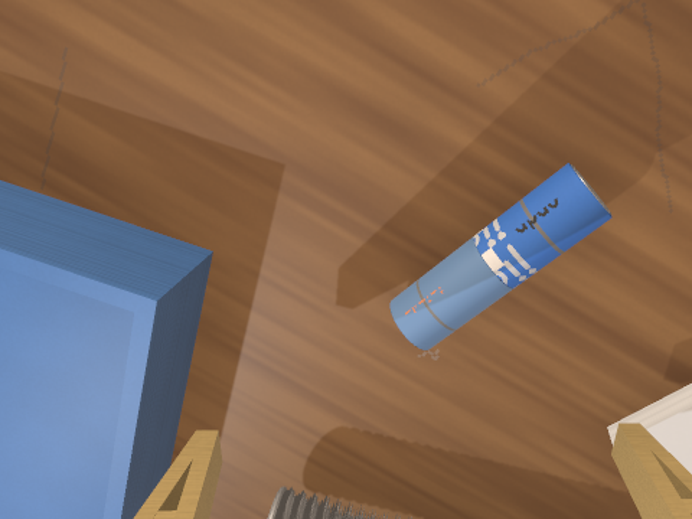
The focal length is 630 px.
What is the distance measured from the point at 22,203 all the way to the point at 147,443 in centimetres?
6.4

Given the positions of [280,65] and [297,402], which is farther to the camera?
[297,402]

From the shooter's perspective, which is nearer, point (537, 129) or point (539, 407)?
point (537, 129)

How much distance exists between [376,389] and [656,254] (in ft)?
0.245

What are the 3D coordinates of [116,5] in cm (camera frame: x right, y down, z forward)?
(-5.0, -5.5, 13.9)

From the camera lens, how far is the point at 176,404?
16.9 cm

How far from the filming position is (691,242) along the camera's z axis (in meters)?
0.132

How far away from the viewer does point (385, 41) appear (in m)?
0.130

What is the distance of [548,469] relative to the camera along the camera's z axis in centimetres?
16.0

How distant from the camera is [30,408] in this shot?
183mm

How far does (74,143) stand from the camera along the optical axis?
153mm

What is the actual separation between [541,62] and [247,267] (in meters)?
0.082

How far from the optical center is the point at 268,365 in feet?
0.542

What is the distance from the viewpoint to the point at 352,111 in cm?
13.7

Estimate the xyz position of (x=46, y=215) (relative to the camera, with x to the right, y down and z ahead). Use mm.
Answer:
(-69, -10, 151)

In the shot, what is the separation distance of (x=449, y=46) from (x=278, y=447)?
113mm

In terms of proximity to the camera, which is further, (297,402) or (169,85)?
(297,402)

